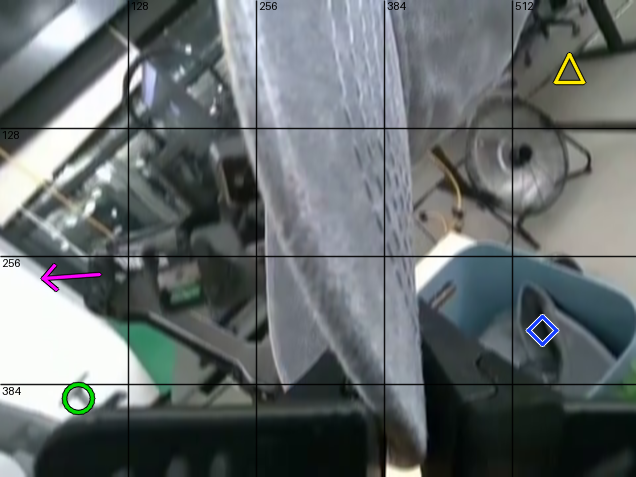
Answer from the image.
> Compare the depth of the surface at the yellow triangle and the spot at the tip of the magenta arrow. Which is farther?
The spot at the tip of the magenta arrow is farther.
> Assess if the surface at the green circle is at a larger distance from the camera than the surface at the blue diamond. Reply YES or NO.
YES
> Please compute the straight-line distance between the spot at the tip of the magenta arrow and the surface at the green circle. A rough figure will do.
Close to 3 feet.
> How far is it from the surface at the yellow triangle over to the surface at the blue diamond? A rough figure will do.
Just about 11 feet.
